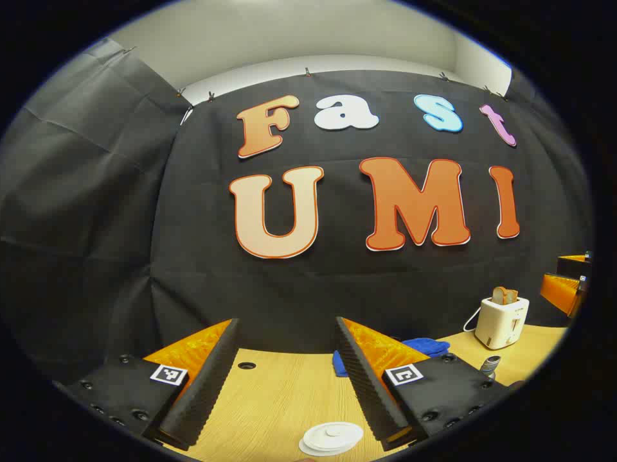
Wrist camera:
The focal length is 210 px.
Between point x=357, y=208 and point x=173, y=120, the lens is nearest to point x=357, y=208.
Between point x=173, y=120 and point x=169, y=263, the distance is 82 cm.
As far as I can tell, point x=400, y=190 is 56 cm from the camera.
Measured from the camera, point x=169, y=263 is 60 cm away.
Measured in 3D, the distance from point x=383, y=172 to point x=220, y=244 is 58 cm.
